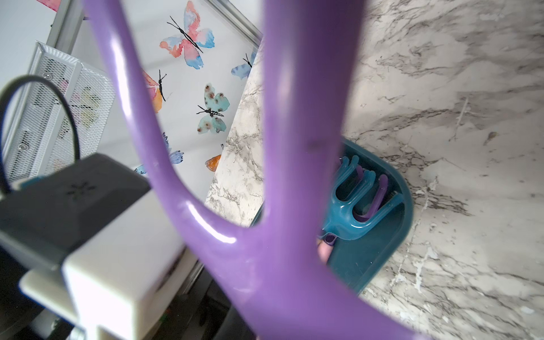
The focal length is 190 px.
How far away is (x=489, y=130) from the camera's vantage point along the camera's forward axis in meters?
0.19

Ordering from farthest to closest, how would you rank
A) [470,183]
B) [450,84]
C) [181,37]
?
[181,37] → [450,84] → [470,183]

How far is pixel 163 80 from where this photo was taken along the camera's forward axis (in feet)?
1.77

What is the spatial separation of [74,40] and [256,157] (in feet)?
1.48

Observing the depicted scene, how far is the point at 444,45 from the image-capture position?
0.23 metres

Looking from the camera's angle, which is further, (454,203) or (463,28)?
(463,28)

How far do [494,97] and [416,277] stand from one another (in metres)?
0.19

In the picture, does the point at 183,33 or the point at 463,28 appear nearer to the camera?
the point at 463,28

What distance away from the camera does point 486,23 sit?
0.21m

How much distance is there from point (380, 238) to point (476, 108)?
16.1 cm

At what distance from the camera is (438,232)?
197mm

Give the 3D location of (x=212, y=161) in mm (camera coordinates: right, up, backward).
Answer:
(-217, 23, -680)

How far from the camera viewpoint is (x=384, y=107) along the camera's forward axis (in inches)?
10.49

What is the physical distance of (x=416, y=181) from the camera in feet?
0.72

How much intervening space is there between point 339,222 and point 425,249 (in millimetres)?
88

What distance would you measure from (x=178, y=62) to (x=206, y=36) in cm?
11.6

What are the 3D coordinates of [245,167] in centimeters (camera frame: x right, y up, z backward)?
(-7.1, 0.4, -48.6)

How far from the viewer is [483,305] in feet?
0.54

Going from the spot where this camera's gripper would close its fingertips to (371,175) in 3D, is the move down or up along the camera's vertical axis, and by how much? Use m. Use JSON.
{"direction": "up", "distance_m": 0.043}

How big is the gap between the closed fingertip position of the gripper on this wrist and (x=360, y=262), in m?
0.17

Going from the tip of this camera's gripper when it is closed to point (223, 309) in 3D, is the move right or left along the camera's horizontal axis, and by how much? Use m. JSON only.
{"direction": "left", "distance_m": 0.027}

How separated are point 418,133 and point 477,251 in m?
0.12

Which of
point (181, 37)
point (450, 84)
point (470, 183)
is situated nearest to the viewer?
point (470, 183)

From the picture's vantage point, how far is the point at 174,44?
1.753 feet

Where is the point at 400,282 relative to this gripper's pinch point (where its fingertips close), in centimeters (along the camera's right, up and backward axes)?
(14.0, -6.7, -11.5)

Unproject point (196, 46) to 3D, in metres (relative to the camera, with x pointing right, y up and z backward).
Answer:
(-0.229, 0.339, -0.565)

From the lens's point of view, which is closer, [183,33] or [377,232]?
[377,232]
